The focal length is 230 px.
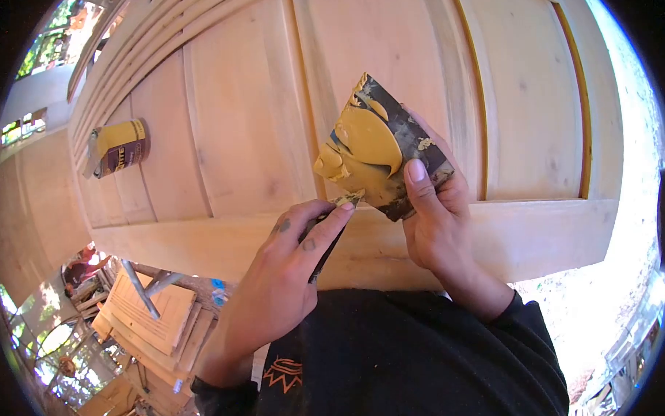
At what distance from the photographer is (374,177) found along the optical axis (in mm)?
199

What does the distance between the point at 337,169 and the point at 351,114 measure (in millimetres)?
57

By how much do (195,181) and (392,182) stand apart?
336mm

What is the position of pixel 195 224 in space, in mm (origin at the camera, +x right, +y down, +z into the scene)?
(-275, 30, 390)

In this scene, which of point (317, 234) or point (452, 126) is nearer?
point (317, 234)

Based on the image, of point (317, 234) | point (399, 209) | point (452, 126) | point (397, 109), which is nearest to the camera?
point (397, 109)

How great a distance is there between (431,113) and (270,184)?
9.25 inches

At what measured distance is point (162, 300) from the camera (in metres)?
1.776

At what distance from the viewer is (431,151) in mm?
156

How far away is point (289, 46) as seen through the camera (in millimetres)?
237

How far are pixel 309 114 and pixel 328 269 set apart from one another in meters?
0.220

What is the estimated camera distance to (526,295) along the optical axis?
115.6 centimetres

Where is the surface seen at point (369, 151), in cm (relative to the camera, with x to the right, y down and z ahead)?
(3.1, -4.7, 18.2)

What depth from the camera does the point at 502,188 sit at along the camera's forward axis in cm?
23.6

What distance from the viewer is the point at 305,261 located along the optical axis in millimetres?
165

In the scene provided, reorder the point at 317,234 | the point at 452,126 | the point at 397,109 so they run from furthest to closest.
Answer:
the point at 452,126, the point at 317,234, the point at 397,109

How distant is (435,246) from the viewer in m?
0.158

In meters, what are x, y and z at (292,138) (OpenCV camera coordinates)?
(-0.052, -0.091, 0.282)

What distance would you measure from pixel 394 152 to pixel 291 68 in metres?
0.186

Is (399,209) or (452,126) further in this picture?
(452,126)

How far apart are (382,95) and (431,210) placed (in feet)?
0.304

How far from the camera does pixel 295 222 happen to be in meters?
0.185
